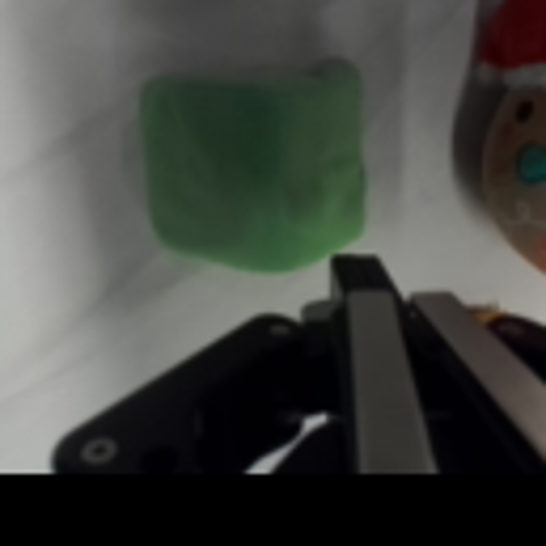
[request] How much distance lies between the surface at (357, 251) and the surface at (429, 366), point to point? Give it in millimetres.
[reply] Approximately 164 millimetres
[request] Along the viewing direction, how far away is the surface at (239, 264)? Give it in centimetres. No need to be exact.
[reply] Approximately 22 centimetres
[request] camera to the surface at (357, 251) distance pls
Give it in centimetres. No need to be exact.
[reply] Approximately 27 centimetres
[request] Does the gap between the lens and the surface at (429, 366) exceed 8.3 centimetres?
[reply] Yep
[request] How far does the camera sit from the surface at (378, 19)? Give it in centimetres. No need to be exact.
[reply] Approximately 22 centimetres
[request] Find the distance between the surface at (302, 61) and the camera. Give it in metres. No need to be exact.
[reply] Approximately 0.23 metres
